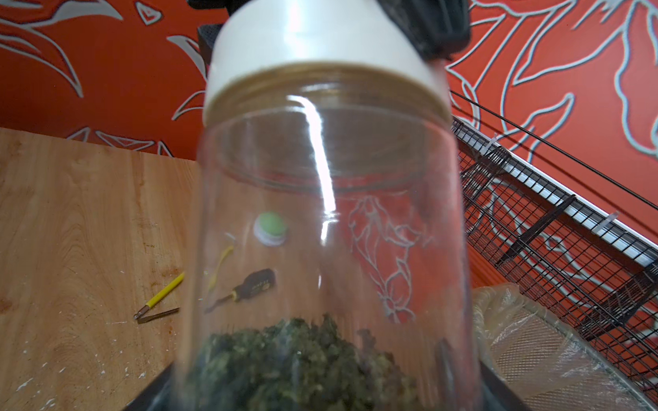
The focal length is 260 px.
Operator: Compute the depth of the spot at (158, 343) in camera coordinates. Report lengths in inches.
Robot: About 13.3 in from the camera.
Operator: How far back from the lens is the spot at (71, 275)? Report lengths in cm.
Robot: Its depth is about 34.4 cm.
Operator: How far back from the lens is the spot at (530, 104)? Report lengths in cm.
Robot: It's 46.9 cm away.
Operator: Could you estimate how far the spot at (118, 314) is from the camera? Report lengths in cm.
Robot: Approximately 33.9 cm.
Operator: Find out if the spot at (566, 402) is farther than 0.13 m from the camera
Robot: Yes.
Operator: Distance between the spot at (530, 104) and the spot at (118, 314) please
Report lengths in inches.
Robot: Just about 27.8 in.
